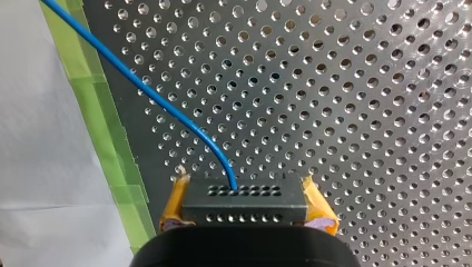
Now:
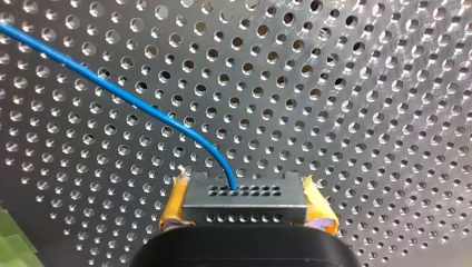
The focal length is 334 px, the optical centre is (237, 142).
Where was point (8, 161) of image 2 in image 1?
[152, 129]
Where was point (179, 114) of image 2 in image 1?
[302, 126]
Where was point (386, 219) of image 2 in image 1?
[447, 255]
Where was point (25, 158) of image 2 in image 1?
[167, 130]
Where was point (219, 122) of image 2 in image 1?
[333, 141]
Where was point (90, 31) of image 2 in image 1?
[255, 46]
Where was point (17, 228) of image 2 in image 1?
[140, 181]
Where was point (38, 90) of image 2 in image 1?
[197, 81]
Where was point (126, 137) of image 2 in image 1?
[252, 133]
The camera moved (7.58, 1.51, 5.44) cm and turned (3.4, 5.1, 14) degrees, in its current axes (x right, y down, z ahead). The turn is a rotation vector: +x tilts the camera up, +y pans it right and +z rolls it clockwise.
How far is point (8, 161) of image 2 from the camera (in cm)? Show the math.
Same point in image 1: (152, 129)
Lens distortion: small
Corrected for the turn = (152, 129) rotated by (-3.4, -5.1, -14) degrees = (121, 174)
Disparity in x = 121 - 8 = 113 px
Pixels from centre = 121 - 237 = -116 px
Depth = (focal length * move right - pixels from centre * move ahead) / disparity = (334 * 7.58 - (-116) * 5.44) / 113 = (2531.72 - (-631.04)) / 113 = 3162.76 / 113 = 28.0 cm
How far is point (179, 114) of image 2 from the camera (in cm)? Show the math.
Same point in image 1: (302, 126)
Lens distortion: small
Corrected for the turn = (302, 126) rotated by (-3.4, -5.1, -14) degrees = (268, 134)
Disparity in x = 268 - 179 = 89 px
Pixels from centre = 268 - 237 = 31 px
Depth = (focal length * move right - pixels from centre * move ahead) / disparity = (334 * 7.58 - 31 * 5.44) / 89 = (2531.72 - 168.64) / 89 = 2363.08 / 89 = 26.6 cm
